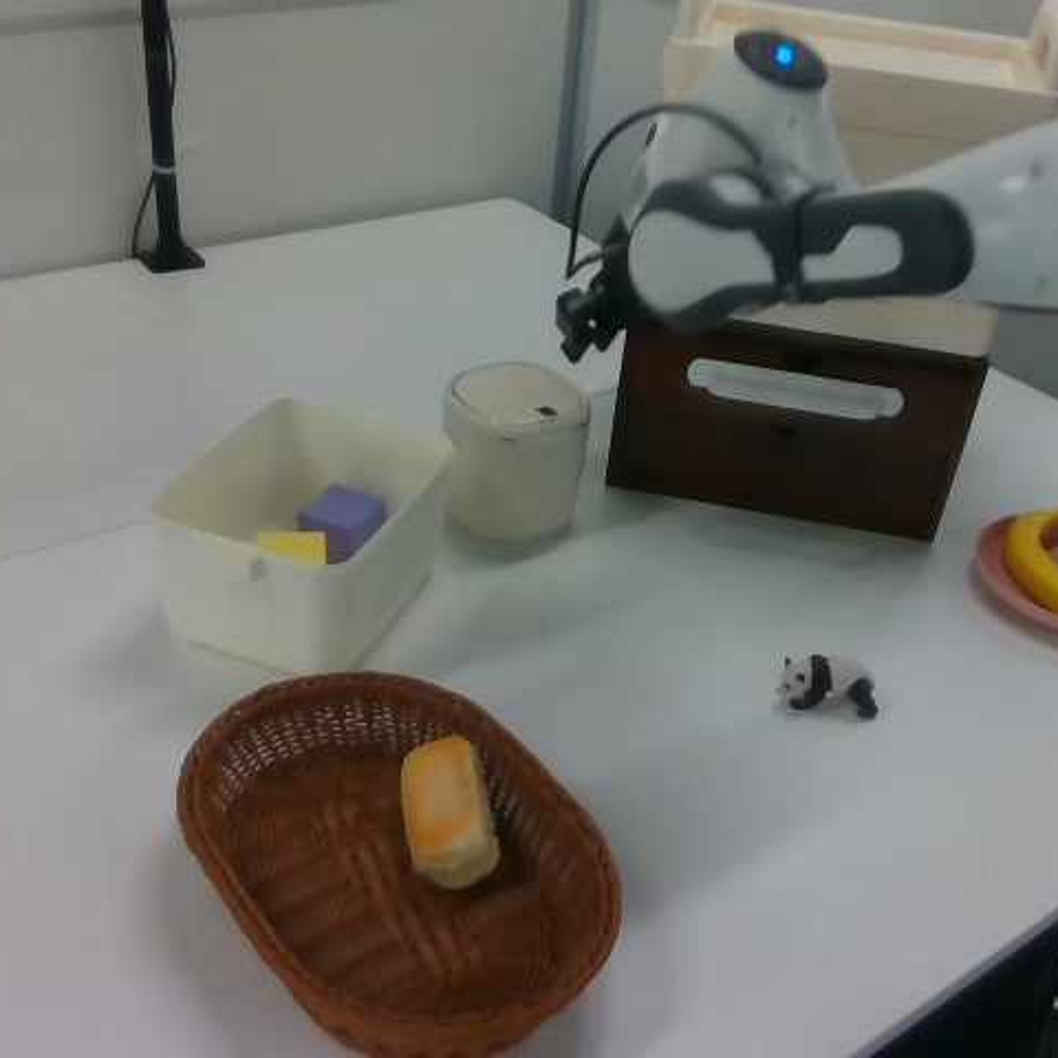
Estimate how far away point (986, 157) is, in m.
0.741
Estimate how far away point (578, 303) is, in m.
1.090
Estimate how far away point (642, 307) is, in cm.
114.0
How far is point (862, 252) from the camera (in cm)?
77.1
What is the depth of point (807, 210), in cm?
79.2
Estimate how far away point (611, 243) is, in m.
1.064
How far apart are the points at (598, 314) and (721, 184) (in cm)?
27.3
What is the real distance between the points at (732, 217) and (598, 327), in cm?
30.9
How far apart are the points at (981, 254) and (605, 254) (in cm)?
39.4
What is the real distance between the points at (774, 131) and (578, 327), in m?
0.257
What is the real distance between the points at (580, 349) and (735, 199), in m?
0.336
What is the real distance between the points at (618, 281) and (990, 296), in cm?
37.5
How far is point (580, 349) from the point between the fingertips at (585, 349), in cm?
3.2
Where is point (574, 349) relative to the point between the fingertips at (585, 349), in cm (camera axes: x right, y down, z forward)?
-1.1, 0.5, -3.6
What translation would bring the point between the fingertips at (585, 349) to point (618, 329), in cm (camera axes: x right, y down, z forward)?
2.8, -1.4, -2.2
